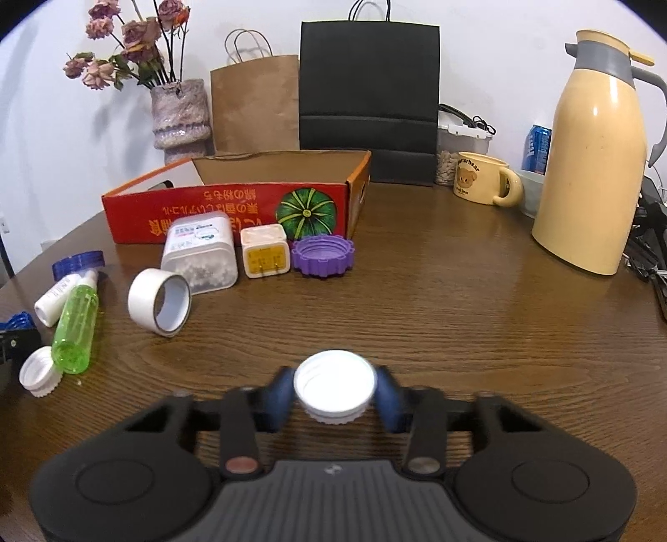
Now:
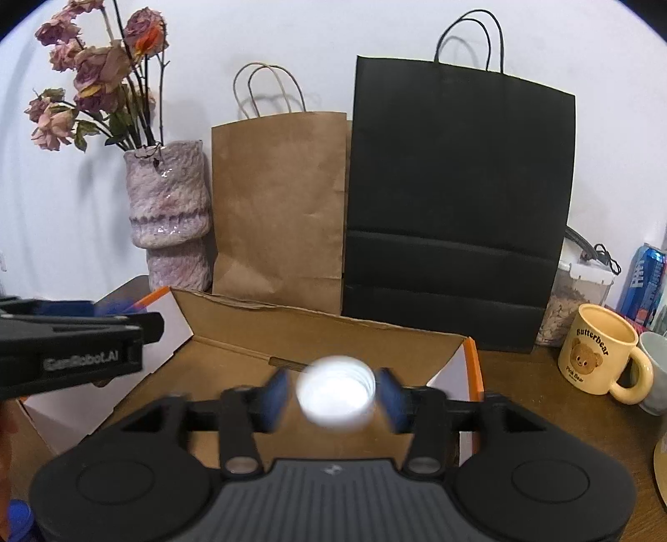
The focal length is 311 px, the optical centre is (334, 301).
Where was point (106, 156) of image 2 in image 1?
[121, 102]
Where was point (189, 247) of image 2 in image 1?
[196, 146]
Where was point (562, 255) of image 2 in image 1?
[440, 120]
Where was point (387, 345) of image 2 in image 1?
[323, 163]
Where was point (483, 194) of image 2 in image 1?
[379, 87]
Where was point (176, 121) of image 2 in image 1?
[182, 70]
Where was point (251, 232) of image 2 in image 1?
[240, 131]
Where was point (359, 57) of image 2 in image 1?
[302, 22]
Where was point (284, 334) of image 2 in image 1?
[264, 169]
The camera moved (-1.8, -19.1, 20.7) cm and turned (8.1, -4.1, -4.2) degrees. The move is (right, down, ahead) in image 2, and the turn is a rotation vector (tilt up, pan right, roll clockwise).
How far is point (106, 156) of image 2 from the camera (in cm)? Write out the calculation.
In image 1: (121, 102)
Lens distortion: too large to triangulate
Estimated depth ≈ 46.5 cm
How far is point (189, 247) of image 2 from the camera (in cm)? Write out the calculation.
In image 1: (196, 146)
Lens distortion: too large to triangulate
Estimated depth ≈ 42.1 cm
